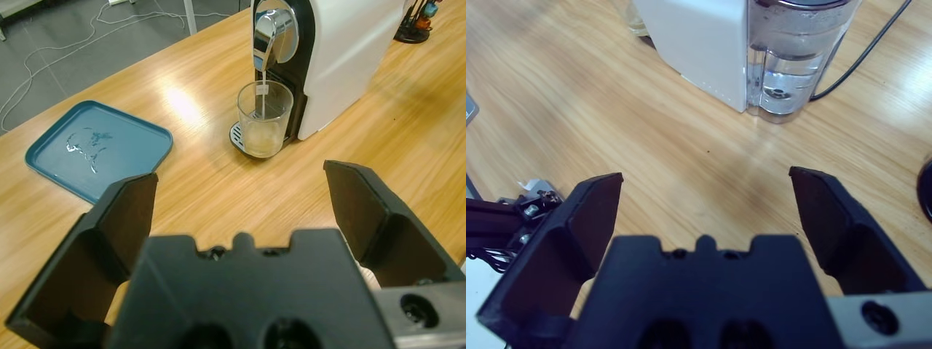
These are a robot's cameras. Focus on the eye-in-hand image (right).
1. Please identify which of the surface at (778, 108) and the surface at (800, 180) is nearest the camera.
The surface at (800, 180)
2. which one closer to camera, the surface at (731, 183) or the surface at (599, 114)?
The surface at (731, 183)
3. Guess how far the surface at (846, 98) is from the lens. Report lengths in centimeters. Round it.
30 centimeters
4. Range to the surface at (698, 234)? Report lengths in centimeters. Round it.
29 centimeters
5. What's the depth to the surface at (873, 83)? Report lengths in centimeters. Round it.
29 centimeters
